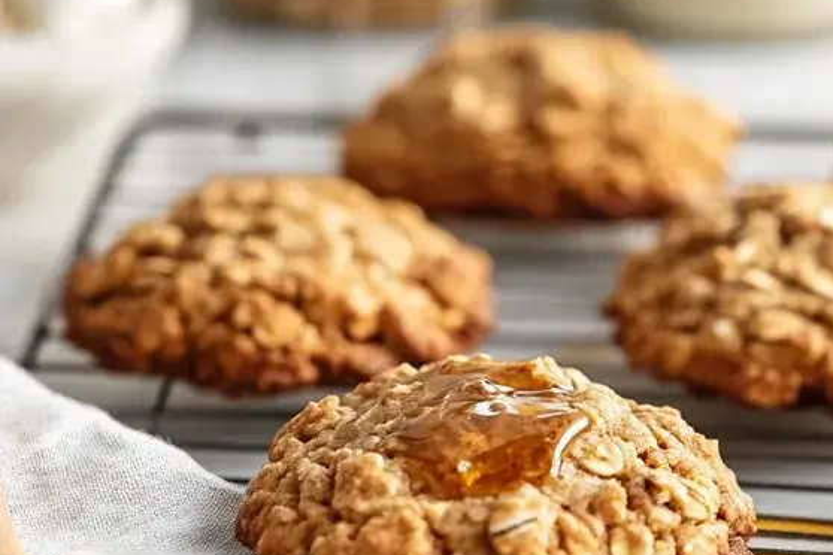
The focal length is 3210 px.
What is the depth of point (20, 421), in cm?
51.1
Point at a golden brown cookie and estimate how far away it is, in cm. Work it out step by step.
Pixel: (499, 499)
Edge pixels: (251, 481), (751, 522)
Size in the image = √((751 - 251)² + (522 - 481)²) = 502 px
Physical size ≈ 7.3 cm
Distance from the camera = focal length · physical size / size in the image = 3210 · 7.3 / 502 = 46.7 cm
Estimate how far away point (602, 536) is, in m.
0.460
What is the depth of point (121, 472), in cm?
49.8
